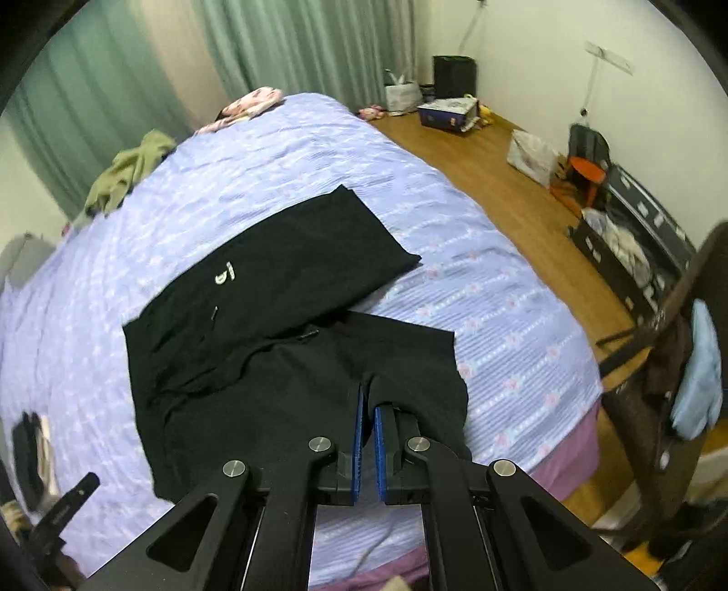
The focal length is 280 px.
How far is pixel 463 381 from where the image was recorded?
1.052 feet

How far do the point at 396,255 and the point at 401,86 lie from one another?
2.178 metres

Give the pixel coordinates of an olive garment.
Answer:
(122, 177)

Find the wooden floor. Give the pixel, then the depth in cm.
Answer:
(501, 182), 134.3 cm

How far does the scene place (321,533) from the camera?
25.4 cm

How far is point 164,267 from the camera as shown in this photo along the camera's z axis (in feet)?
1.599

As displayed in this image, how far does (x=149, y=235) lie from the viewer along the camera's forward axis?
564 mm

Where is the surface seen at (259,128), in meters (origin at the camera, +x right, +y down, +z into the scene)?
(-0.415, -0.703, 0.842)

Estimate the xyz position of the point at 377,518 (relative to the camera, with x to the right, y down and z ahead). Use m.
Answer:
(0.010, 0.236, 0.259)

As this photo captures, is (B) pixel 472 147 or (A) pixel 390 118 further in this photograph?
(A) pixel 390 118

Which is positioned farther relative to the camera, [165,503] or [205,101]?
[205,101]

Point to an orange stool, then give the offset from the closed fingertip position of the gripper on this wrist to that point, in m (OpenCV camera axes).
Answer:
(587, 167), offset (1.169, -0.810, 0.871)

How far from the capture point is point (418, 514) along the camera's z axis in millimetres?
260

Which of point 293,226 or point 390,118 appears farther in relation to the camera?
point 390,118

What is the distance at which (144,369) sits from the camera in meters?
0.360

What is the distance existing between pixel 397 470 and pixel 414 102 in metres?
2.565

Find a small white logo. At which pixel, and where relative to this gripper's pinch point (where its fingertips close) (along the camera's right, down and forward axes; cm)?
(224, 276), offset (-25.6, -10.1, 31.8)

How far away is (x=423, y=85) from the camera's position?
1825 millimetres

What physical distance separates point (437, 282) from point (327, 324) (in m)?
0.173

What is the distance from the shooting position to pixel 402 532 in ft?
0.830

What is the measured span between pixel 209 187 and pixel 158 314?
411mm
